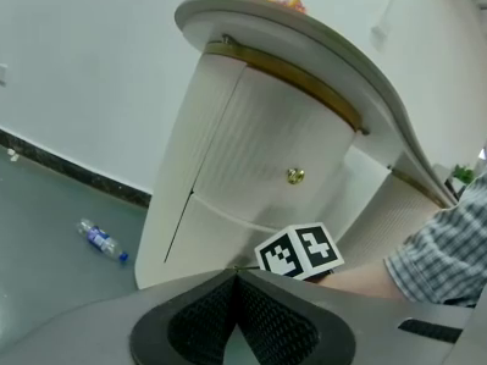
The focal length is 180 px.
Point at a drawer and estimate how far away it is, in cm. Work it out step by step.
Location: (274, 130)
Edge pixels: (244, 220), (303, 93)
Size in the image = √((303 - 244)² + (220 - 93)²) = 140 px
Actual size ≈ 21.2 cm
Distance = focal length × actual size / size in the image = 180 × 21.2 / 140 = 27.3 cm
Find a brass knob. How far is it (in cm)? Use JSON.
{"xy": [295, 175], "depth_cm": 26.9}
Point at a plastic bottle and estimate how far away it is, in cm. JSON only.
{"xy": [98, 238], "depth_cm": 57.1}
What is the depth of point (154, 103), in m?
0.69
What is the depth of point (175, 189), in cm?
35.2
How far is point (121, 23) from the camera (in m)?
0.53
